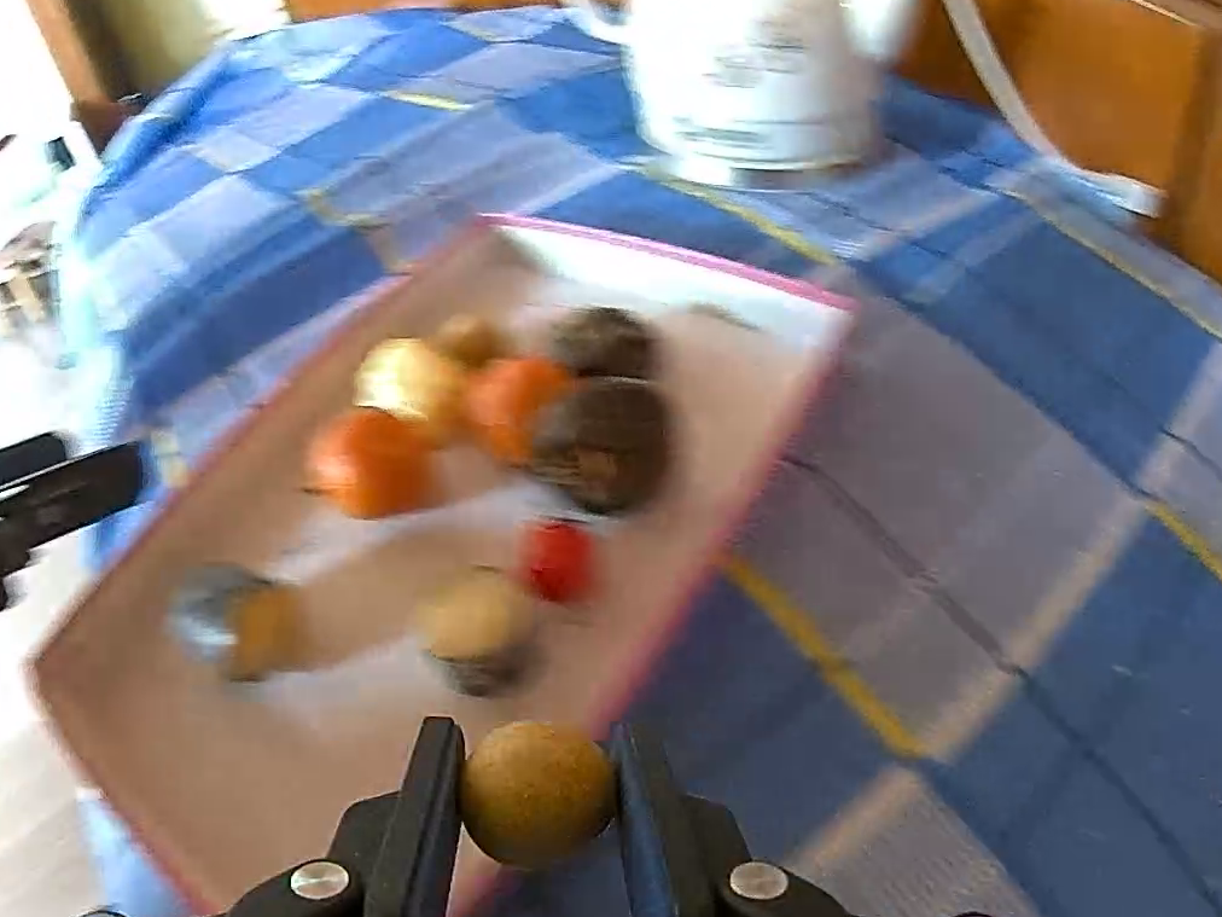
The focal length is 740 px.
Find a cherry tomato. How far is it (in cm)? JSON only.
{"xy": [554, 550], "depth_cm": 22.5}
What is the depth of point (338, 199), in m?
0.436
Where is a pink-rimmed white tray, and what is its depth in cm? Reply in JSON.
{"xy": [233, 784], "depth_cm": 22.0}
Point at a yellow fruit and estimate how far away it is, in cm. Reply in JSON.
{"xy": [414, 381], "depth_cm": 27.9}
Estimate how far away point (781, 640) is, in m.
0.219
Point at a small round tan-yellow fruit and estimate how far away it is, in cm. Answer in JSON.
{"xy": [535, 790], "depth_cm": 10.3}
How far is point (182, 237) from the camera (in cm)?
49.1
